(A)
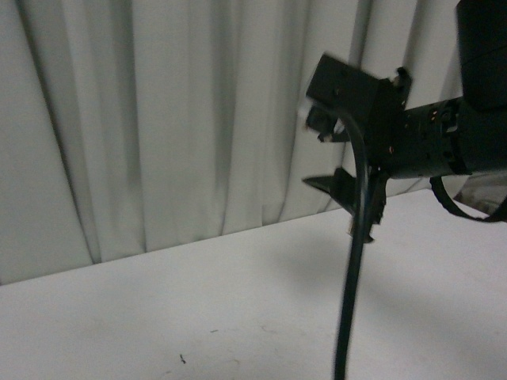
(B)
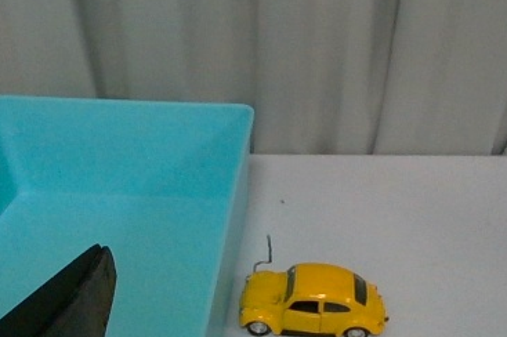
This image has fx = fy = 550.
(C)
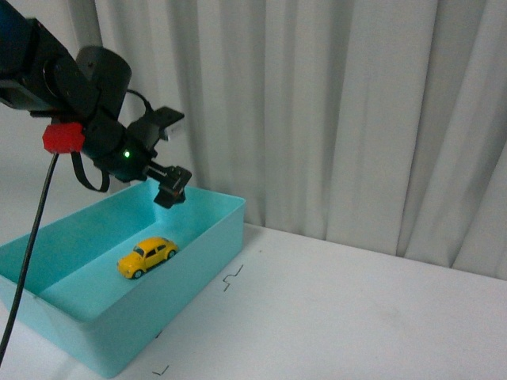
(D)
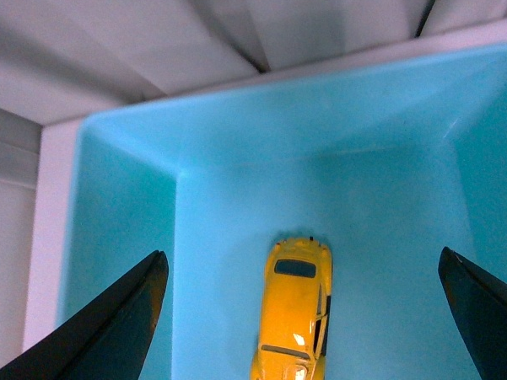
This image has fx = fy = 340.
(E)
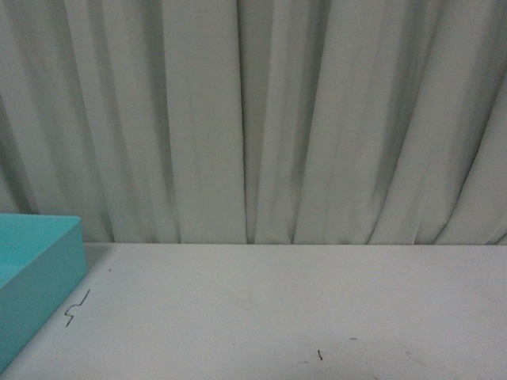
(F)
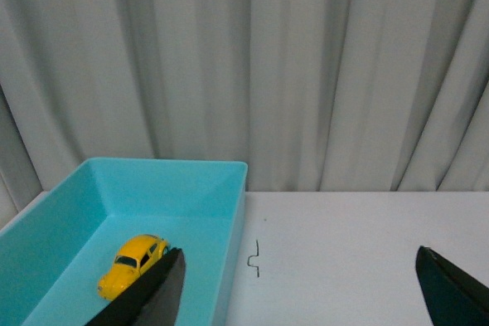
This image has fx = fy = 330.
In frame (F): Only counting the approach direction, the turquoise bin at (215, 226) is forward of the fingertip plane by 33.0 centimetres.
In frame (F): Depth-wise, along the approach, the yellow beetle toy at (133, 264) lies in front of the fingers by 21.5 centimetres.
